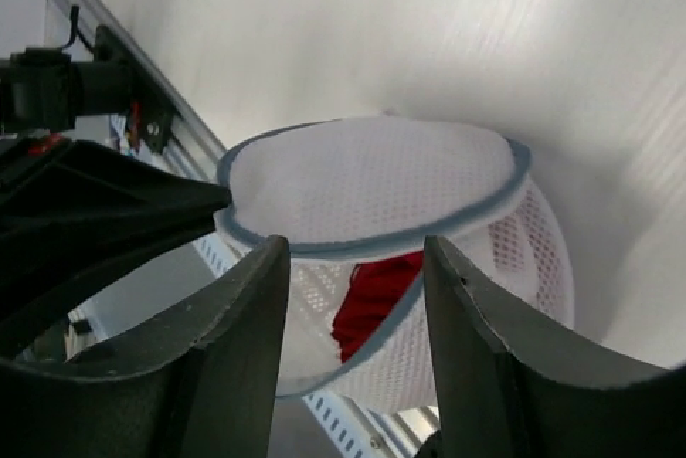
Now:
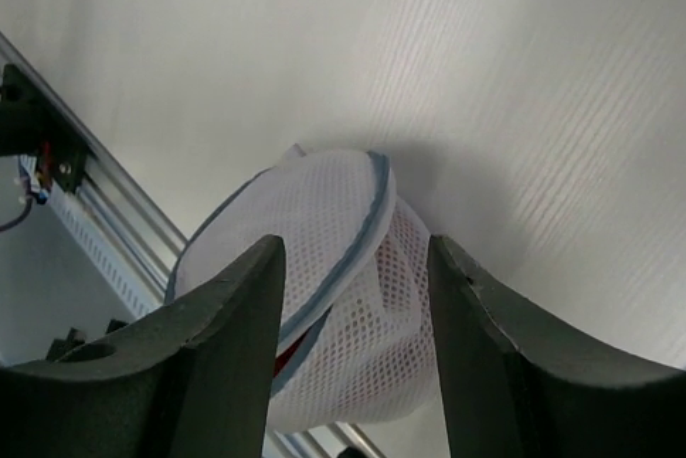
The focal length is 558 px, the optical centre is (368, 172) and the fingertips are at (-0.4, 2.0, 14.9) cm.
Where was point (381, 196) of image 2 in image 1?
[515, 180]
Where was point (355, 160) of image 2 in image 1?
[469, 136]
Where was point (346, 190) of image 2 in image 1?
[454, 163]
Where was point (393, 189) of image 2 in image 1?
[529, 174]
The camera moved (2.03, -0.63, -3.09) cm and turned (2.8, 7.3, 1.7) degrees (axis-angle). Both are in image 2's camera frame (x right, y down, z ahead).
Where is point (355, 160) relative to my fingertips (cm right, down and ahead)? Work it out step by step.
Match in image 1: (469, 136)
Lens distortion: small
Corrected for the turn = (469, 136) rotated by (-2.8, -7.3, -1.7) degrees = (396, 162)
Shift in x = 396 - 355 = 41 px
Pixels from centre = 396 - 368 = 28 px
Depth = (focal length × move right - pixels from centre × move ahead) / shift = (558 × 2.03 - 28 × (-3.09)) / 41 = (1132.74 - (-86.52)) / 41 = 1219.26 / 41 = 29.7 cm
Right of the camera = (x - centre x) × depth / focal length = (355 - 368) × 29.7 / 558 = -0.7 cm
Down from the camera = (y - centre y) × depth / focal length = (160 - 172) × 29.7 / 558 = -0.6 cm
Offset = (right, down, depth) - fingertips = (-0.7, -0.6, 29.7) - (-0.4, 2.0, 14.9) = (-0.3, -2.6, 14.8) cm
Would the fingertips close on that exact spot? no
